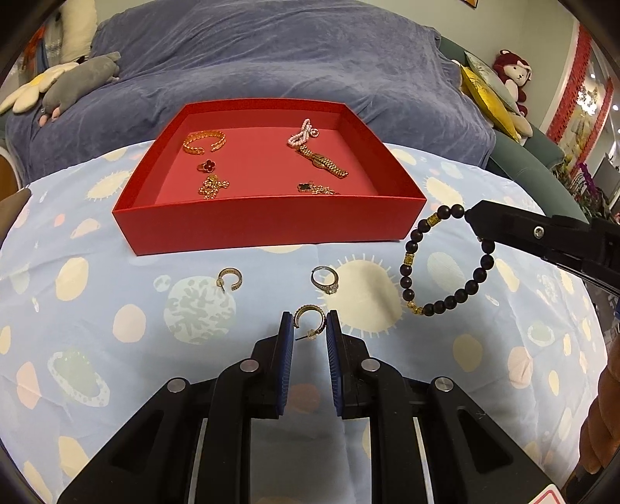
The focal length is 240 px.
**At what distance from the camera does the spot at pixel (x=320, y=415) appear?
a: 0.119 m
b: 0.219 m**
a: 0.119 m

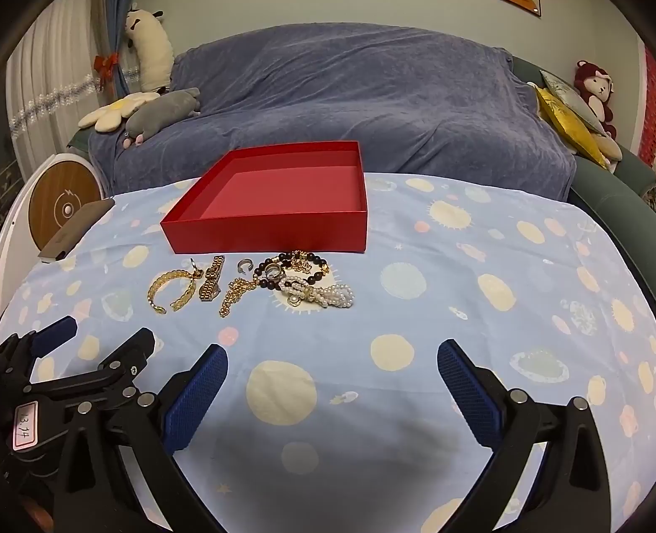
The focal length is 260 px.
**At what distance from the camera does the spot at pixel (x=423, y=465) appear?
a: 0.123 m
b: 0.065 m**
a: 0.123 m

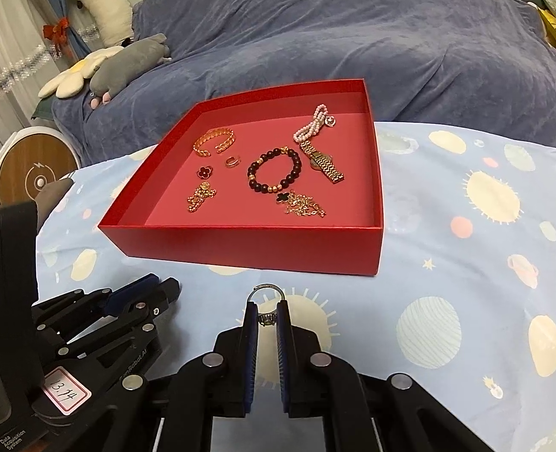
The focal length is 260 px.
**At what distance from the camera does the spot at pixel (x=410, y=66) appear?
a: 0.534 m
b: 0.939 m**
a: 0.534 m

